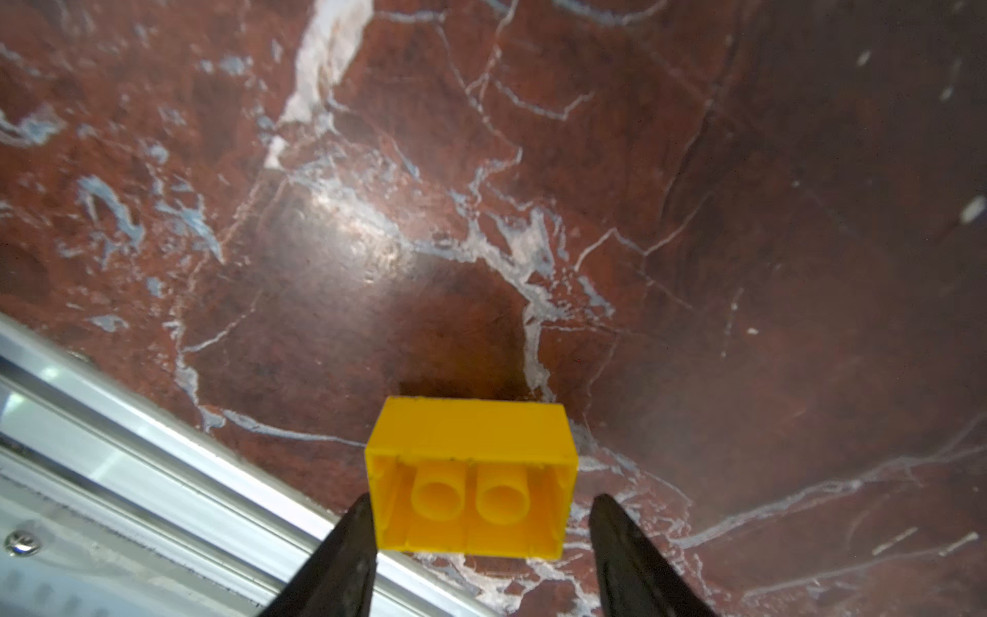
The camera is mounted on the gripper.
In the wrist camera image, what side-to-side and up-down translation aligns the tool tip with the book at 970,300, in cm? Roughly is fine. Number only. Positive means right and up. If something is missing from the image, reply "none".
none
Where in the image do you see the yellow brick, and how far from the camera (in cm)? If something is missing from the image, reply "none".
470,433, 9 centimeters
